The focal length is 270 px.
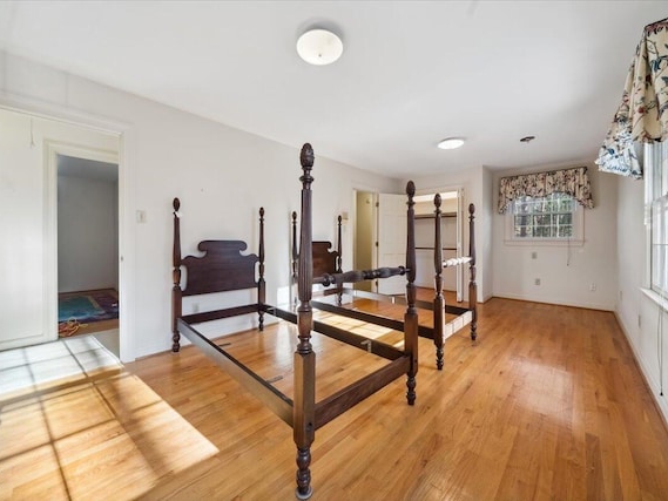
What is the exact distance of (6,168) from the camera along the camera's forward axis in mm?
2666

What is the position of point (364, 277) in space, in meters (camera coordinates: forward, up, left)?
(1.71, -0.17, -0.19)

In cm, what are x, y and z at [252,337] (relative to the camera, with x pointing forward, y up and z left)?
(302, -96, 90)

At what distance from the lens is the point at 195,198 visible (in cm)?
283

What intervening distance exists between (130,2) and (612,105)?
3.87m

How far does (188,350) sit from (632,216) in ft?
15.7

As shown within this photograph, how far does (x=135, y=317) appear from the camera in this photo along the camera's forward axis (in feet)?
8.00

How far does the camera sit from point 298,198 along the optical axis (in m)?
3.81

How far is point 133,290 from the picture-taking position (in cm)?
242

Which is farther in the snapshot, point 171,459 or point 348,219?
point 348,219

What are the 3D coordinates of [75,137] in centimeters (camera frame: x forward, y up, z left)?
(305, 126, 290)

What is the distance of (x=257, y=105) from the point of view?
102 inches

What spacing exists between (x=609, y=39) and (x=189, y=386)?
3.67m

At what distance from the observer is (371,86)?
2.29 m

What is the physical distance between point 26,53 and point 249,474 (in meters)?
3.03

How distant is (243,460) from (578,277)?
210 inches

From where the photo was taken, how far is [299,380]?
1195 mm

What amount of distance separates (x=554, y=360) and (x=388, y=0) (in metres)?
3.00

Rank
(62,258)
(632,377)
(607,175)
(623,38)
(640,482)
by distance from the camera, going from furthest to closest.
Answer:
1. (62,258)
2. (607,175)
3. (632,377)
4. (623,38)
5. (640,482)

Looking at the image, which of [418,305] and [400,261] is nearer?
[418,305]

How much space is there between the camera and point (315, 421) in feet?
4.00

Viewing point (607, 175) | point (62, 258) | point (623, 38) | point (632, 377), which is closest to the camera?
point (623, 38)
